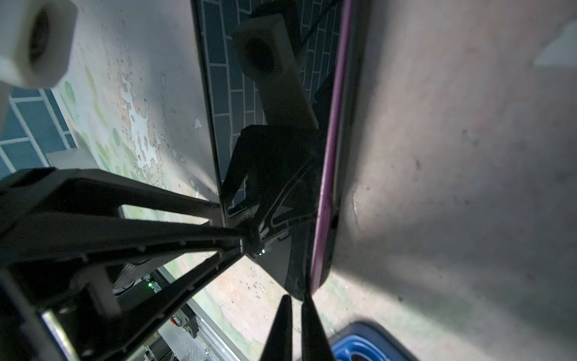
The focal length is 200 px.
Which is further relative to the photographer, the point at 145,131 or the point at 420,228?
the point at 145,131

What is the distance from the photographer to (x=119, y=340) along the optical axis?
0.265ft

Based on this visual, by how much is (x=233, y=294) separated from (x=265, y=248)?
0.12 meters

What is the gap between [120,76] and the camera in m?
0.17

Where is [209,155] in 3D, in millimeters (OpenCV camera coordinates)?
(-55, -20, 132)

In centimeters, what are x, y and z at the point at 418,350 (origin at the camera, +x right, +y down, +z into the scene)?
(5.6, 6.7, 9.1)

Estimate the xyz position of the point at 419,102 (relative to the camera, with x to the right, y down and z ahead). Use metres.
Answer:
(0.036, -0.023, 0.059)

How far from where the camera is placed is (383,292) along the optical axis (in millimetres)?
90

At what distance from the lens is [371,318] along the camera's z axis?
0.10m

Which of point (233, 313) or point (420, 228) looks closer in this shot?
point (420, 228)

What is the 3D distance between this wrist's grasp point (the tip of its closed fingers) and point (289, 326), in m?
0.02

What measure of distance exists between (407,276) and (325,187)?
0.156 ft

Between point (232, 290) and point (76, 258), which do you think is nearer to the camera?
point (76, 258)

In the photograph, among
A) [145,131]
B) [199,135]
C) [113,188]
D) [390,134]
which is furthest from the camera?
[145,131]

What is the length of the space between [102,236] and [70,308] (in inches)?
0.94

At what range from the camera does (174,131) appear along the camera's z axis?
5.79 inches

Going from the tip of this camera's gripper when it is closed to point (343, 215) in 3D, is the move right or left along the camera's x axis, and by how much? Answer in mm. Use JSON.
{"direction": "right", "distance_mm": 23}

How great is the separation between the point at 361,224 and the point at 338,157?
30 millimetres

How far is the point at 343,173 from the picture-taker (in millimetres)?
78

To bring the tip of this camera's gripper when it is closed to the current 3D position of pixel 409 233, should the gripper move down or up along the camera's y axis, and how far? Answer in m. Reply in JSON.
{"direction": "up", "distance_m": 0.035}

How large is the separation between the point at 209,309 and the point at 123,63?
0.845 ft

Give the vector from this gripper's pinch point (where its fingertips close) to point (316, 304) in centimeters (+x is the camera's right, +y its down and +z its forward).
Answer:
(1.5, 1.4, 2.8)

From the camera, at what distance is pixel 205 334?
32.1 centimetres

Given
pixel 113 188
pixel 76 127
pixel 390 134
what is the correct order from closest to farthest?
pixel 390 134, pixel 113 188, pixel 76 127

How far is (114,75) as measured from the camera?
0.17 meters

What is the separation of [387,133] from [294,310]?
0.406 ft

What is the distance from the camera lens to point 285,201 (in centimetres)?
8.9
